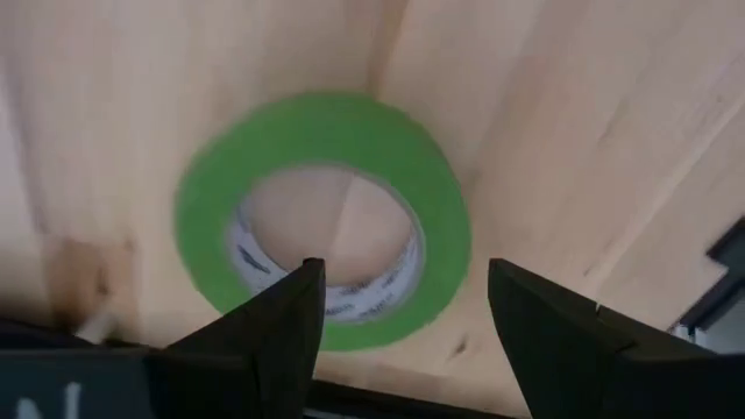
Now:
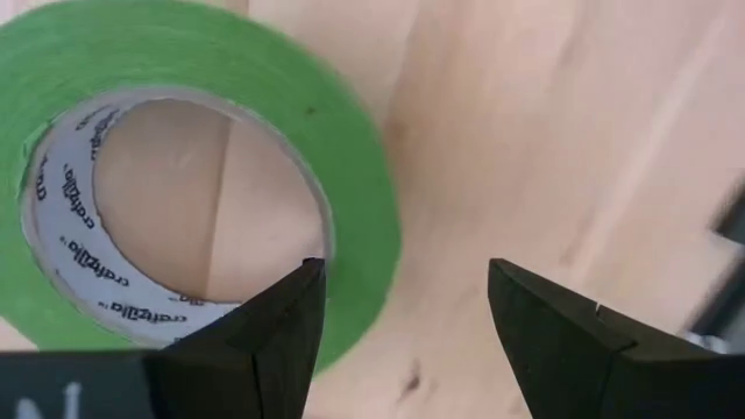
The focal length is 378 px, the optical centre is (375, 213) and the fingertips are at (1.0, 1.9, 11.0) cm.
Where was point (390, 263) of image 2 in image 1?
[463, 264]
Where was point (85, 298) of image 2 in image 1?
[248, 283]
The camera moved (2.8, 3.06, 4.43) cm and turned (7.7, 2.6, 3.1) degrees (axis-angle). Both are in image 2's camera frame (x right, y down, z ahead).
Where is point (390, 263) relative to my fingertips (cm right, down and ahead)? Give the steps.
Match in image 1: (463, 264)
Lens distortion: small
Without the rotation = (463, 264) rotated by (-7.7, -2.6, -3.1) degrees = (451, 312)
Disparity in x = 451 - 390 = 61 px
Pixels from centre = 451 - 375 = 76 px
Depth = (focal length × move right - pixels from centre × move ahead) / disparity = (378 × 2.8 - 76 × 4.43) / 61 = (1058.4 - 336.68) / 61 = 721.72 / 61 = 11.8 cm
Right of the camera = (x - centre x) × depth / focal length = (390 - 375) × 11.8 / 378 = 0.5 cm
Down from the camera = (y - centre y) × depth / focal length = (263 - 213) × 11.8 / 378 = 1.6 cm
From the fingertips = (right, down, depth) - fingertips = (0.5, 1.6, 11.8) - (1.0, 1.9, 11.0) = (-0.5, -0.3, 0.8) cm
Would the fingertips close on that exact spot? maybe
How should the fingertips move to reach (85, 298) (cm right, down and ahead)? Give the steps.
Match in image 1: (248, 283)
Lens distortion: small
Without the rotation = (248, 283) rotated by (-7.7, -2.6, -3.1) degrees = (229, 347)
Disparity in x = 229 - 85 = 144 px
Pixels from centre = 229 - 375 = -146 px
Depth = (focal length × move right - pixels from centre × move ahead) / disparity = (378 × 2.8 - (-146) × 4.43) / 144 = (1058.4 - (-646.78)) / 144 = 1705.18 / 144 = 11.8 cm
Right of the camera ≈ -9.2 cm
Down from the camera ≈ 2.7 cm
From the fingertips = (right, down, depth) - fingertips = (-9.2, 2.7, 11.8) - (1.0, 1.9, 11.0) = (-10.2, 0.8, 0.8) cm
Would the fingertips close on that exact spot? no
